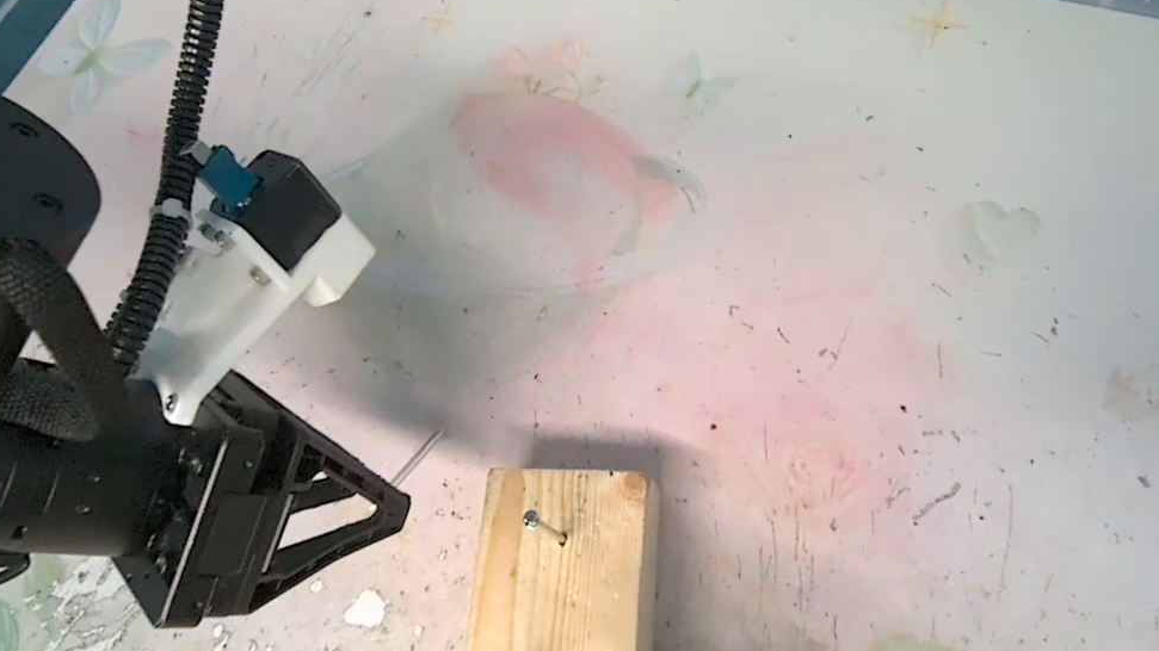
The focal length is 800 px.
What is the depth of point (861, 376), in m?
0.416
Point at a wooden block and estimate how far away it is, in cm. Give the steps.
Location: (565, 602)
Edges: (474, 593), (652, 605)
Apparent span = sqrt((652 - 474)^2 + (605 - 593)^2) = 178 px
Physical span ≈ 7.7 cm
Distance from the camera = focal length * physical span / apparent span = 800 * 7.7 / 178 = 34.6 cm
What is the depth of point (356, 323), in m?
0.488
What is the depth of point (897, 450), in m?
0.398
